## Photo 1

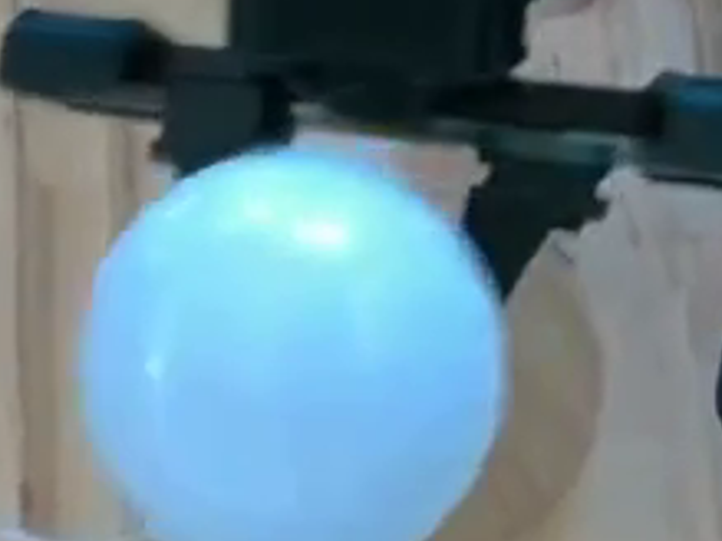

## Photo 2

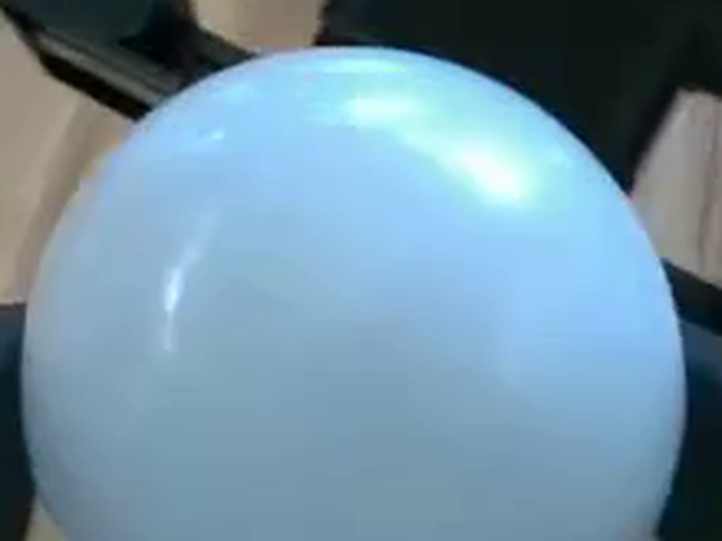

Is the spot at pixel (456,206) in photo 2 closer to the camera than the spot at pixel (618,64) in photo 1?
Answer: Yes.
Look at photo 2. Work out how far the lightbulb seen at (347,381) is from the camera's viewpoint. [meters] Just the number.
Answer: 0.088
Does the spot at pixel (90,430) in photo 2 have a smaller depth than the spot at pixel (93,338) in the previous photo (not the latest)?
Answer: Yes.
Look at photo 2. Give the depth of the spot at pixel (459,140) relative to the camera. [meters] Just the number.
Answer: 0.091
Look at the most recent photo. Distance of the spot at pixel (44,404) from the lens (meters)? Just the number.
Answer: 0.090
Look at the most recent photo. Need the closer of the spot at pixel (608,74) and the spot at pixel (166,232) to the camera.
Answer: spot at pixel (166,232)
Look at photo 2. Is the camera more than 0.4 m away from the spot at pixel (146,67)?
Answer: No.
